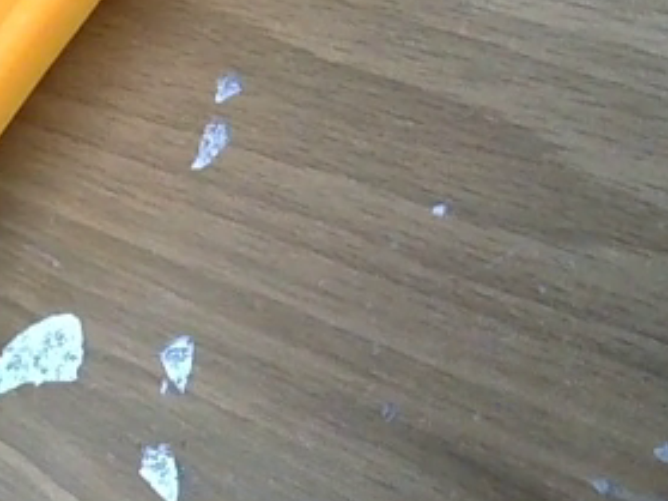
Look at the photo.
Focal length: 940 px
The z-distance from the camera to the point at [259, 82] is 16.7 cm.
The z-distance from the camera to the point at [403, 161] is 15.4 cm.
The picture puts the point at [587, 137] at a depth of 14.4 cm.
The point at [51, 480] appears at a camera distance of 16.4 cm.
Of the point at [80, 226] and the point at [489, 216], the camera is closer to the point at [489, 216].
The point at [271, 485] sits 14.9 cm from the camera.
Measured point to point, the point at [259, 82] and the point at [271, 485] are 7.0 cm apart.
